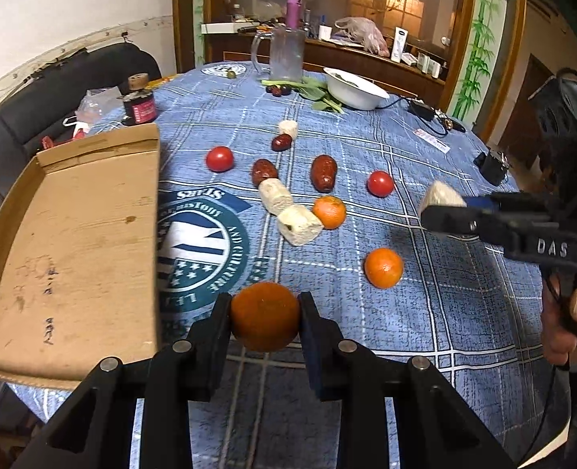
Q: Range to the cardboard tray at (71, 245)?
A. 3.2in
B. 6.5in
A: B. 6.5in
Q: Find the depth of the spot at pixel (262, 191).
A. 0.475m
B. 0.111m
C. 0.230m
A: C. 0.230m
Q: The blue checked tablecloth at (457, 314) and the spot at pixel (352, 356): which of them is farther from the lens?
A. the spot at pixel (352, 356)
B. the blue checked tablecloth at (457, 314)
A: B. the blue checked tablecloth at (457, 314)
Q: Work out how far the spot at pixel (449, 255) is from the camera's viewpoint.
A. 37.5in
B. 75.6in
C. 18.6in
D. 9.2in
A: D. 9.2in
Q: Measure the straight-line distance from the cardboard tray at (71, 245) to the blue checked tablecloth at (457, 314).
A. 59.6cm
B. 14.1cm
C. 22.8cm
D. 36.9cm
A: D. 36.9cm
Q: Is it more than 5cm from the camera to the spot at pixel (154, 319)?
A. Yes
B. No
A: A. Yes
